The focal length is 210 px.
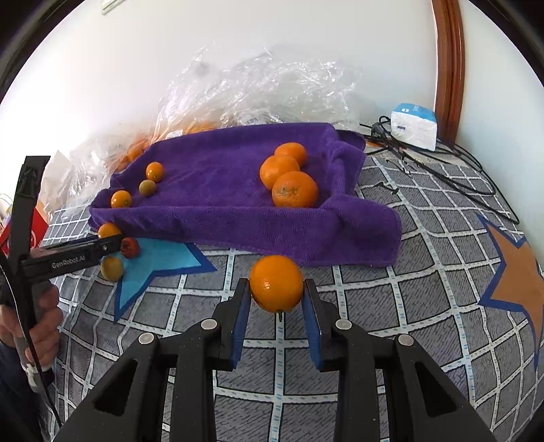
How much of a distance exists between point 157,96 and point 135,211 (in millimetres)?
399

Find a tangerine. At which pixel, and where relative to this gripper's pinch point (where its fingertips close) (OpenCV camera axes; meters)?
(276, 284), offset (-0.001, -0.010, -0.025)

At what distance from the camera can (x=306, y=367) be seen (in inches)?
4.25

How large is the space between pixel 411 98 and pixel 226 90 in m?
0.431

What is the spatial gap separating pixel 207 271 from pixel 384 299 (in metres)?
0.140

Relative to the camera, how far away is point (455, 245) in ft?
0.471

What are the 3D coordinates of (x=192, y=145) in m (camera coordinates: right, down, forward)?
(-0.147, -0.151, 0.327)

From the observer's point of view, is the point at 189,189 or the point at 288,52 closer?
the point at 189,189

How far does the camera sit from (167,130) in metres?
0.376

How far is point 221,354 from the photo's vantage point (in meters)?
0.065

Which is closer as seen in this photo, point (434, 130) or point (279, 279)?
point (279, 279)

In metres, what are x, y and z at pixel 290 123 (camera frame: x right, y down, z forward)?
(0.022, -0.163, 0.289)

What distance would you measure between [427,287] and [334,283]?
0.244ft

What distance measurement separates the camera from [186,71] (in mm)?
286

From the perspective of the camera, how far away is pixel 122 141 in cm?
36.0

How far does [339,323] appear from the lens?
0.257 ft

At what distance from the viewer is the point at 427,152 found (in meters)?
0.275

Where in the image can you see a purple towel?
[220,190]

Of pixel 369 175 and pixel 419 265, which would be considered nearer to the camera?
pixel 419 265
